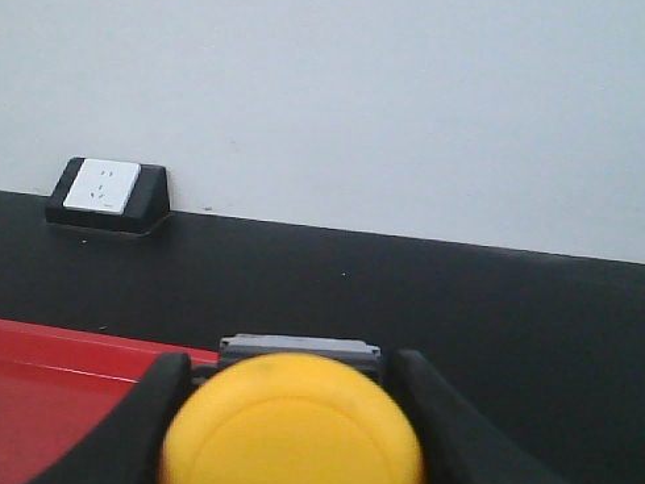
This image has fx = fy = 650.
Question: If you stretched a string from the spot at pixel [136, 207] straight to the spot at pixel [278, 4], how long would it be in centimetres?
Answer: 32.2 centimetres

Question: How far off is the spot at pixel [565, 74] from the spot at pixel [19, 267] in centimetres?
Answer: 68.1 centimetres

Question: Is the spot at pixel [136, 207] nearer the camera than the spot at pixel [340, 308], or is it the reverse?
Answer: the spot at pixel [340, 308]

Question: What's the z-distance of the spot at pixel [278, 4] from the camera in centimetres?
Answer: 79.0 centimetres

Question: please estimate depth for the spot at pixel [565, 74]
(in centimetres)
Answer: 76.4 centimetres

